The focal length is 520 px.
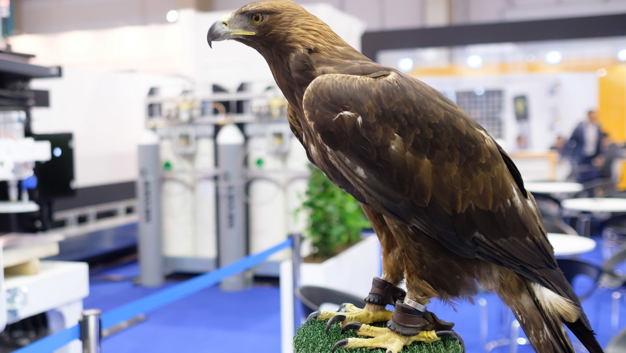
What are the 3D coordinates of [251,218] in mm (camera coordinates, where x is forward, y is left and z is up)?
(5591, 654, -451)

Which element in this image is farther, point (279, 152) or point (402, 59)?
point (402, 59)

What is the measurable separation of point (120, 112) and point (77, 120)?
0.72m

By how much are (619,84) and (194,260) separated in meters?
7.88

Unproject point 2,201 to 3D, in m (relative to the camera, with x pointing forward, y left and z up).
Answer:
(3.16, 1.87, -0.15)

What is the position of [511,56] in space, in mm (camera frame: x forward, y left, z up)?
(7023, -2657, 1601)

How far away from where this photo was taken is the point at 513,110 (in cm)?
832

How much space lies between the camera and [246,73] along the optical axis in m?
5.81

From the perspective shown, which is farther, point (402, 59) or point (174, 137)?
point (402, 59)

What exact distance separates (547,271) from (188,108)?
483cm

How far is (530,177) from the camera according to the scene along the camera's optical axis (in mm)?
7933

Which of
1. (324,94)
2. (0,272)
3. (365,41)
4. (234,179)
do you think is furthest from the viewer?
(365,41)

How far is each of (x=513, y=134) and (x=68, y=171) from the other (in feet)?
22.0

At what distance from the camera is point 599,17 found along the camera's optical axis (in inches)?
240

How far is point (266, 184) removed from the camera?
549cm

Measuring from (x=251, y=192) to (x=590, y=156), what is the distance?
579 cm

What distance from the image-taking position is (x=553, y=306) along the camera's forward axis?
3.24 feet

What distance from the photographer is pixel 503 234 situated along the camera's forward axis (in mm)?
981

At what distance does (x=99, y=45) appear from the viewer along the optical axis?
967cm

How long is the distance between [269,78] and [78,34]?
5.86 meters

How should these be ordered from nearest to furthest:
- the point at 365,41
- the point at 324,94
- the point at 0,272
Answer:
the point at 324,94 < the point at 0,272 < the point at 365,41

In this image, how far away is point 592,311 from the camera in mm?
4470

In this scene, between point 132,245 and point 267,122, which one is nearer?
point 267,122
